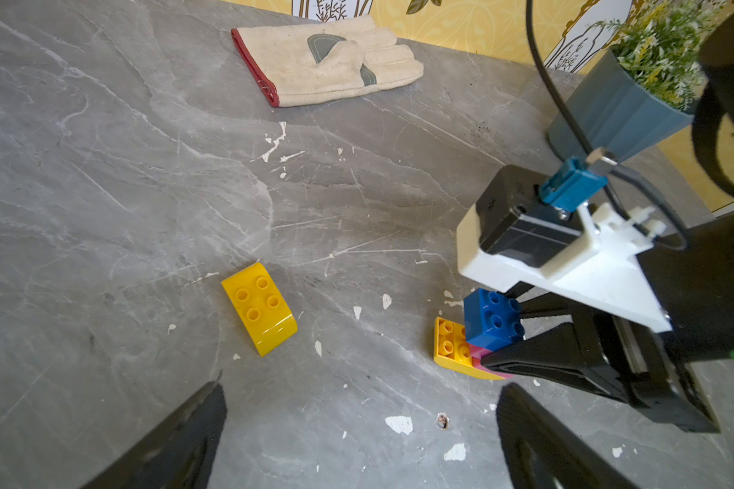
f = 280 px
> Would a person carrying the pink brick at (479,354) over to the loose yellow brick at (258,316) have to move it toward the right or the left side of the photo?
Left.
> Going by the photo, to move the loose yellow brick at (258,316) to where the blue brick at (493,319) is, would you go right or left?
Right.
